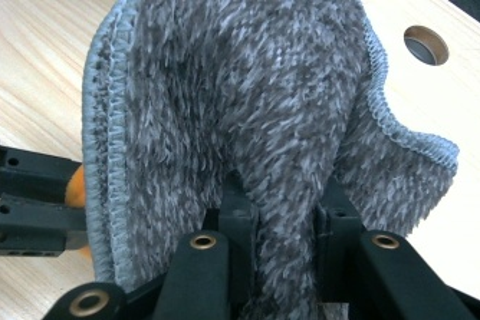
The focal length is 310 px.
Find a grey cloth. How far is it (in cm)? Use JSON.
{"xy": [246, 122], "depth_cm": 8.1}
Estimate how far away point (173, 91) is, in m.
0.08
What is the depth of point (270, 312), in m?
0.08
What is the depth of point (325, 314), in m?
0.08
